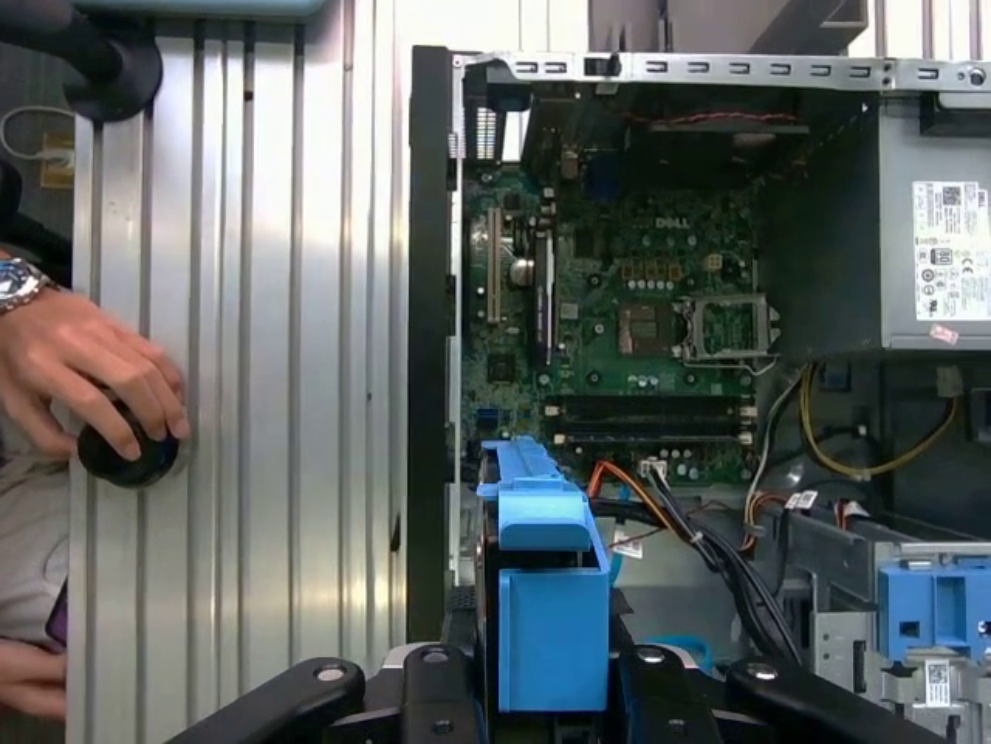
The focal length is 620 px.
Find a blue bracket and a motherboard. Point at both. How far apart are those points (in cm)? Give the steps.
Blue bracket: at (552, 608), depth ≈ 11.3 cm
Motherboard: at (613, 332), depth ≈ 47.4 cm
Offset in the image plane ≈ 11.4 cm
Depth offset = 47.4 - 11.3 = 36.1 cm
Total distance = √(offset in the image plane² + depth offset²) = √(11.4² + 36.1²) = 37.9 cm
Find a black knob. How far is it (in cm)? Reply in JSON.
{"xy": [129, 473], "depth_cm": 43.4}
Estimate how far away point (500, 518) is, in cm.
11.7
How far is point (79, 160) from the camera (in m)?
0.490
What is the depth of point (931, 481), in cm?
41.7
